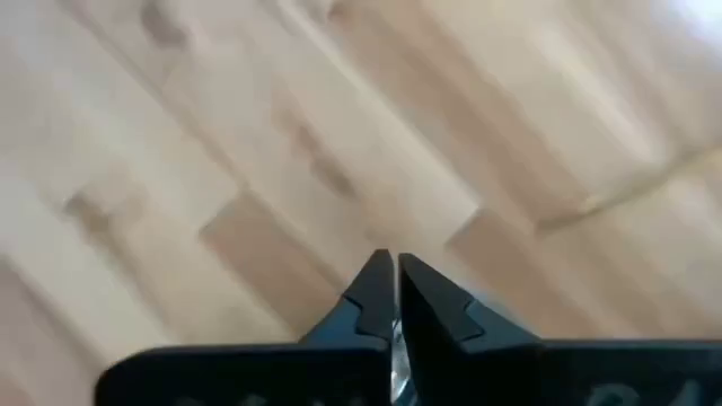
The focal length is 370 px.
**How much distance separates the camera from point (661,28)? Report lengths in centimetres. Leave out the unit.**
20.7

**Please report the distance between the lens and point (23,177). Report lengths in centimetres. Leave out the unit.**
20.7

**How far apart, point to point, are point (23,177) and point (172,327)? Report lengths in centimetres. Leave out the unit.**
12.1

**Measure point (661,28) to point (15,236), straight line. Report lengths in centimetres. Leave out the unit.**
38.8

